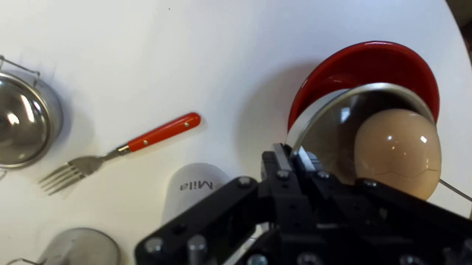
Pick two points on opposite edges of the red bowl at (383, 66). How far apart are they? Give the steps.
Actual size ≈ 13.6 cm
Opposite edges: (299, 88), (434, 78)
Size in the image = √((434 − 299)² + (88 − 78)²) = 135 px
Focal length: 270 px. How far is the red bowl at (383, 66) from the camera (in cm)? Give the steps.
Distance = focal length × actual size / size in the image = 270 × 13.6 / 135 = 27.2 cm
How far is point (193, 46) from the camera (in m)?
0.29
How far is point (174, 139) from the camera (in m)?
0.32
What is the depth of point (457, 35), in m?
0.32
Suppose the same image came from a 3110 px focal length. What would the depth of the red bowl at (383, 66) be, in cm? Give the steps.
Distance = focal length × actual size / size in the image = 3110 × 13.6 / 135 = 313.3 cm
